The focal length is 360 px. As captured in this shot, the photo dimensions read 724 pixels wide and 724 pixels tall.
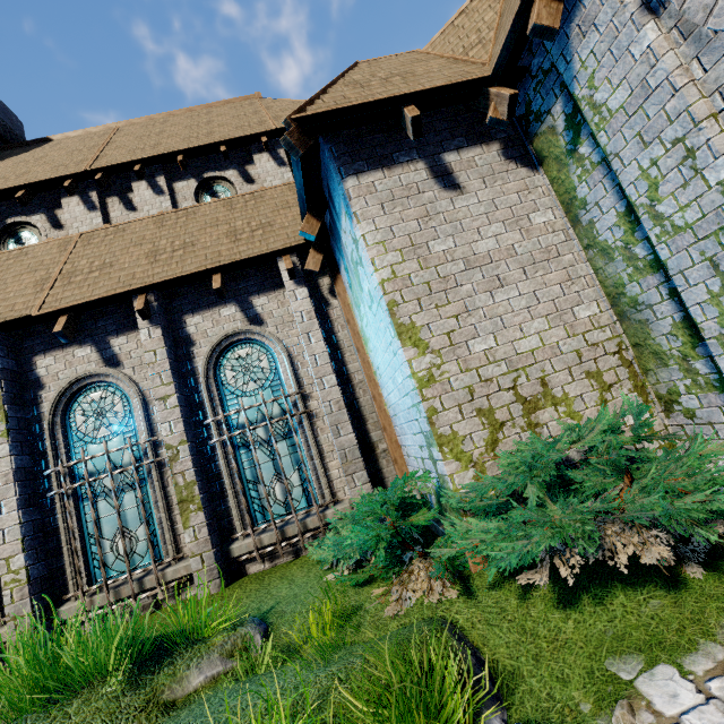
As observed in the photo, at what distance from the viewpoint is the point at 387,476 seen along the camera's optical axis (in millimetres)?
7270

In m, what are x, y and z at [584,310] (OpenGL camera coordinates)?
(3.09, 0.71, -5.03)

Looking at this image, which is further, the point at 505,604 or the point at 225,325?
the point at 225,325

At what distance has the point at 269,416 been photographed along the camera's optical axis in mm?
7461

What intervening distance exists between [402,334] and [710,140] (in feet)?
11.2

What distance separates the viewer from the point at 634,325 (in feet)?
15.6

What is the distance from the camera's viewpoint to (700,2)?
3055 mm

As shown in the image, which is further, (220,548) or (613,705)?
(220,548)

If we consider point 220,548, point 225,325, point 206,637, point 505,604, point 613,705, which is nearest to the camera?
point 613,705

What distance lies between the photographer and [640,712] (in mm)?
2158

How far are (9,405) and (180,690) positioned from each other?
6.25m

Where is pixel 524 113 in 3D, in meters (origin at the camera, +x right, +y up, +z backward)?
(2.46, 3.76, -5.48)

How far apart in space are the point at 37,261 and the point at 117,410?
15.3 ft

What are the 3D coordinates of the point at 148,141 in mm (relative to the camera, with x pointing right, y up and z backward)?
(-7488, 7726, -12711)

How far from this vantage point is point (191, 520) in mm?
6480

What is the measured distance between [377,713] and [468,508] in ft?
7.00

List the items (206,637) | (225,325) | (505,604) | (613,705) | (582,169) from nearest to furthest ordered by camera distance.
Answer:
(613,705)
(505,604)
(206,637)
(582,169)
(225,325)

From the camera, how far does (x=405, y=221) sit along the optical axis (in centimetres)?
516

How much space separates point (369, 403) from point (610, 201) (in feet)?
16.8

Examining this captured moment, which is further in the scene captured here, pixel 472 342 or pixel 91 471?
pixel 91 471

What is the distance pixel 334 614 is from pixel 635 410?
406cm

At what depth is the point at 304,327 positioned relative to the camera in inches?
291

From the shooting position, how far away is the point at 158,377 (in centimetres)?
700
